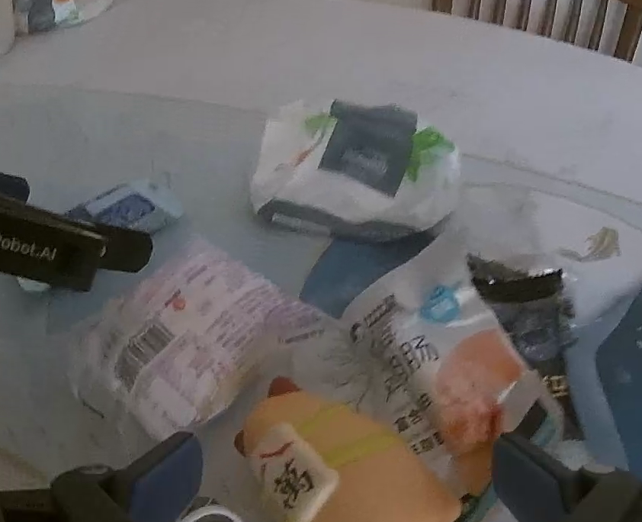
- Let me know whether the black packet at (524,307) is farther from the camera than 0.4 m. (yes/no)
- no
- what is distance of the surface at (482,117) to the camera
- It's 41.1 cm away.
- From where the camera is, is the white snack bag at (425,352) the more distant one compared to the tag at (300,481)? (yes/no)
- yes
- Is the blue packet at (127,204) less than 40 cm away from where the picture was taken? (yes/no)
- yes
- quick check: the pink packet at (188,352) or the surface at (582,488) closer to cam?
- Going with the surface at (582,488).
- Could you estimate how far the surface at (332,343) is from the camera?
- Maybe 24.8 cm.
